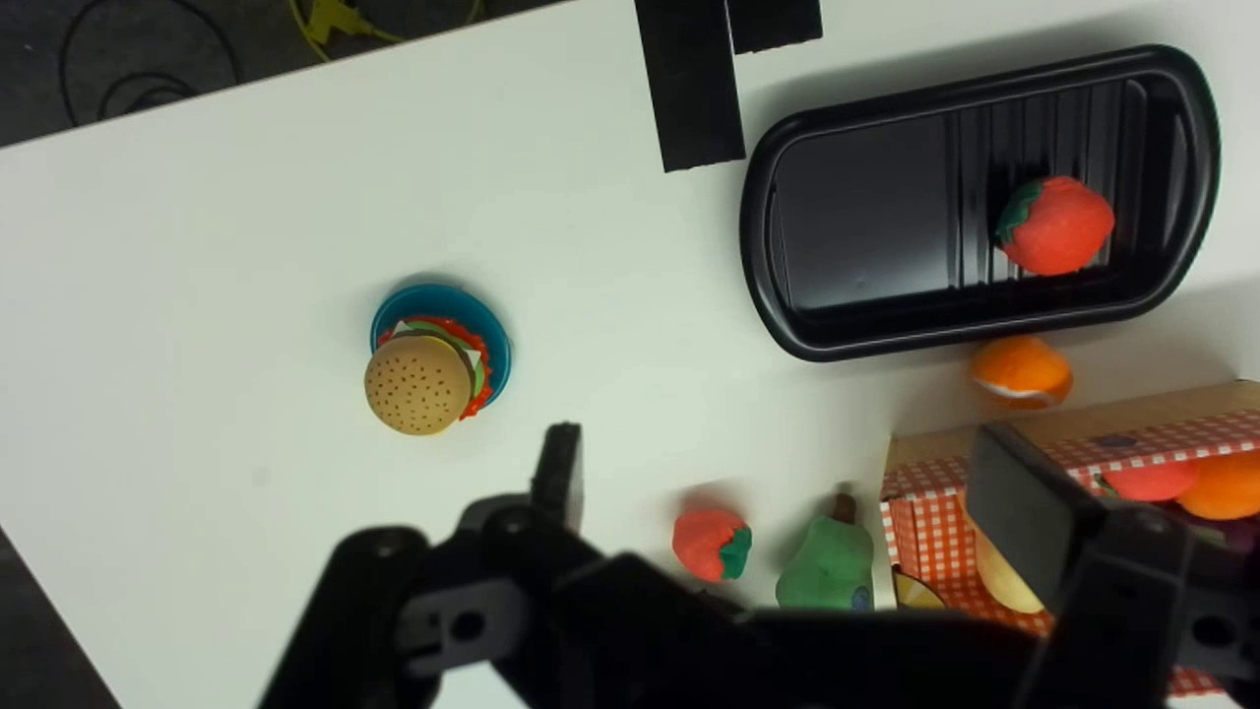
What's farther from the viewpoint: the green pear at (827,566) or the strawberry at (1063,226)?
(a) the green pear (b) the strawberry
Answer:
(a)
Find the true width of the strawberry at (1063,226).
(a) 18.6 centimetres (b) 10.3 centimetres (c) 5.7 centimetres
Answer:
(c)
